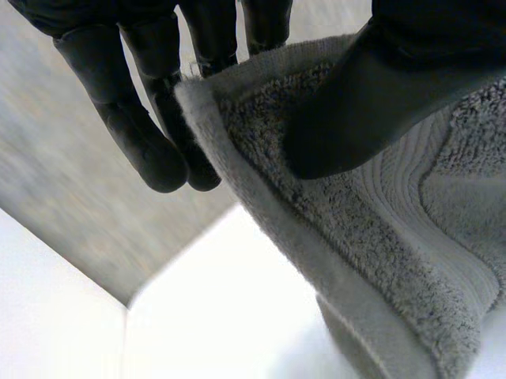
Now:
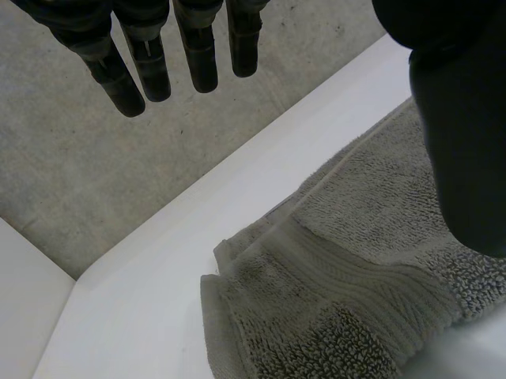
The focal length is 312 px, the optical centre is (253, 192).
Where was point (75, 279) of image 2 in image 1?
[125, 305]
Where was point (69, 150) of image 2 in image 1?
[118, 191]
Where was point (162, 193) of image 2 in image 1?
[201, 224]
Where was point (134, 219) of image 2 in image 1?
[176, 249]
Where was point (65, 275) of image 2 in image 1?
[118, 304]
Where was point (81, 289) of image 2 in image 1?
[139, 318]
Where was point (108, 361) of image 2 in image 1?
out of view
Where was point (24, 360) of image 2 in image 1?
out of view
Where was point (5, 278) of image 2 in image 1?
[78, 315]
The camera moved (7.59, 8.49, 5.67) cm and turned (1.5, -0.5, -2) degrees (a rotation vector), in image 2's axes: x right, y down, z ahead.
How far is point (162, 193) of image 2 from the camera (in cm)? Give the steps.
Same point in image 1: (201, 224)
Lens distortion: small
Corrected for the turn = (201, 224) rotated by (-1.5, 0.5, 2) degrees = (202, 230)
Parallax in x = 202 - 162 = 40 px
Pixels from centre = 202 - 253 = -51 px
Depth = (focal length * move right - pixels from centre * move ahead) / parallax = (312 * 7.59 - (-51) * 5.67) / 40 = (2368.08 - (-289.17)) / 40 = 2657.25 / 40 = 66.4 cm
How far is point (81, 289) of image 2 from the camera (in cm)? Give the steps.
Same point in image 1: (139, 318)
Lens distortion: small
Corrected for the turn = (139, 318) rotated by (-1.5, 0.5, 2) degrees = (136, 323)
Parallax in x = 136 - 81 = 55 px
Pixels from centre = 136 - 253 = -117 px
Depth = (focal length * move right - pixels from centre * move ahead) / parallax = (312 * 7.59 - (-117) * 5.67) / 55 = (2368.08 - (-663.39)) / 55 = 3031.47 / 55 = 55.1 cm
